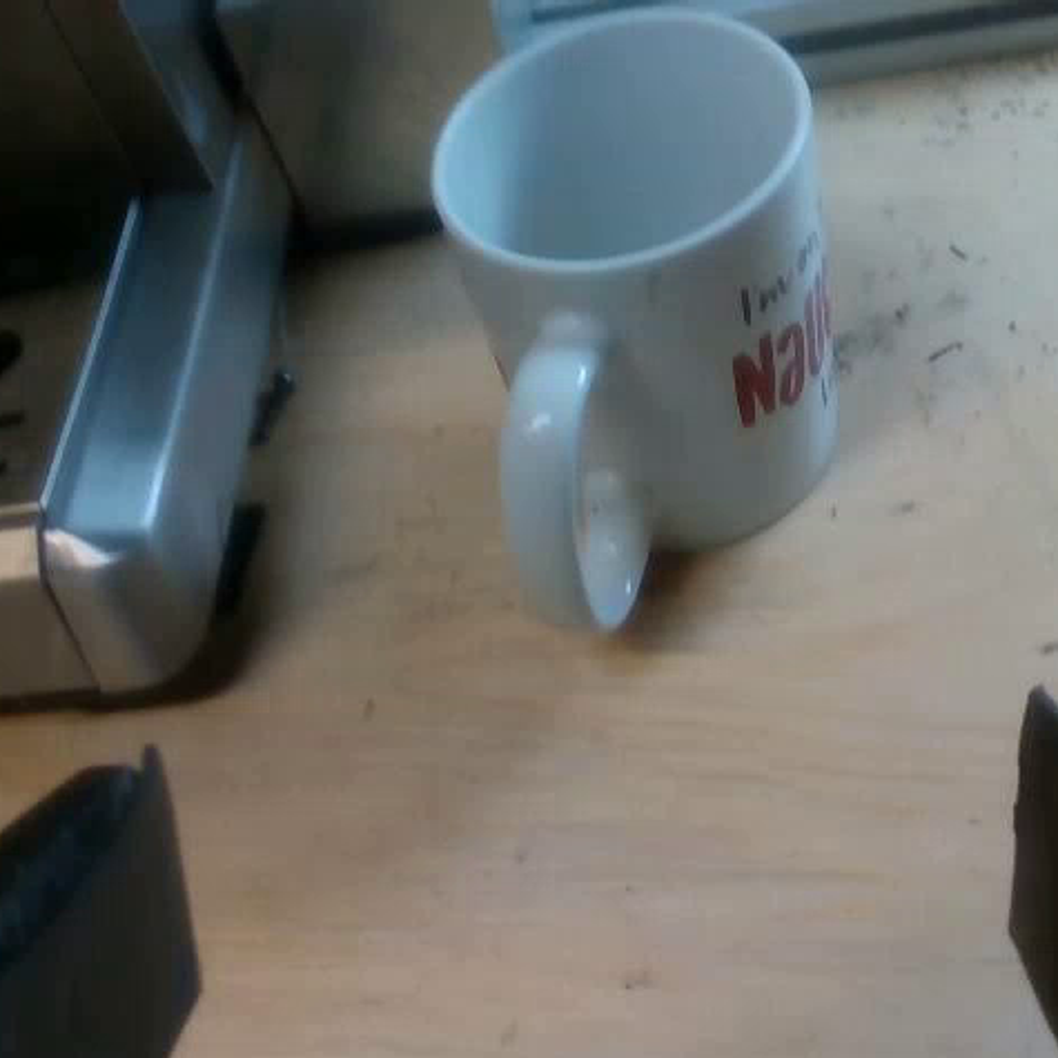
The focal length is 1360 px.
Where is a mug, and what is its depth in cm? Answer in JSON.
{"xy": [667, 290], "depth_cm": 27.0}
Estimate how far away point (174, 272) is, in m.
0.37
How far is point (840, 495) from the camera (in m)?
0.34
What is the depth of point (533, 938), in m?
0.29
